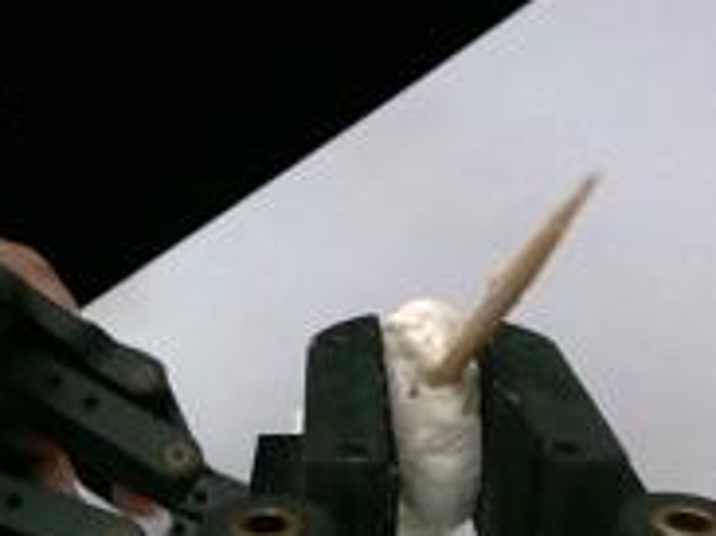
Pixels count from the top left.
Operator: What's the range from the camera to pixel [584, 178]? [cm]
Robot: Somewhere near 32.4 cm.
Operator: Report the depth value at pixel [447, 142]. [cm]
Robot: It's 40.3 cm away.
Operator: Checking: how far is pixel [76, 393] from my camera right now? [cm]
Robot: Close to 18.1 cm.
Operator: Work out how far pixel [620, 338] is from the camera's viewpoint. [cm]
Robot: Looks like 25.2 cm.
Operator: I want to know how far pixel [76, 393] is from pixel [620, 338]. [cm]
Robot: 15.5 cm or so.
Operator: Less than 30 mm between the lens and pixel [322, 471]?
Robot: no
